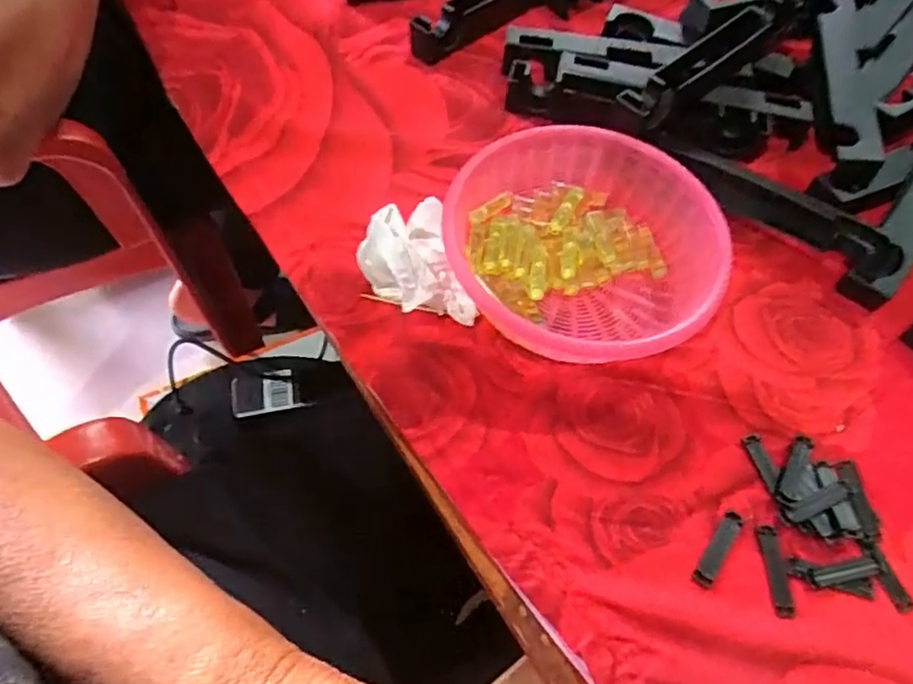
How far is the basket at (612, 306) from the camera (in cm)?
39.6
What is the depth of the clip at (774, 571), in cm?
32.8
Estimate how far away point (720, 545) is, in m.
0.329
